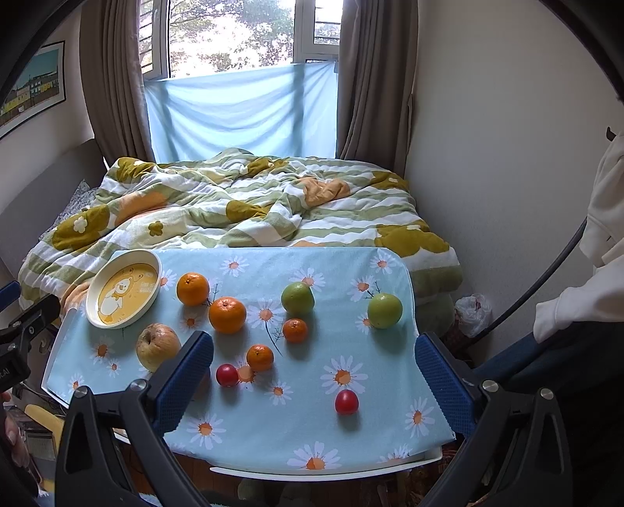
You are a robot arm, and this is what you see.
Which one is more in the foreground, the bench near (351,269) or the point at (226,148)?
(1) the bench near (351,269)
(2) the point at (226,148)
(1)

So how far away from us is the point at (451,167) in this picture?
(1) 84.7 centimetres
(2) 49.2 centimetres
(1)

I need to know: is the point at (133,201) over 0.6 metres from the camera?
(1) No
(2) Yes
(2)

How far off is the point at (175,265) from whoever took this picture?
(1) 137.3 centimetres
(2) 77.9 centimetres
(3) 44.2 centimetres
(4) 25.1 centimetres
(3)

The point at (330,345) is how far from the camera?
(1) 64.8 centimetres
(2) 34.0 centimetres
(2)

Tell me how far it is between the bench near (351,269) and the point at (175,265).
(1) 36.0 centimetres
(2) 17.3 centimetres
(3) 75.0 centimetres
(1)

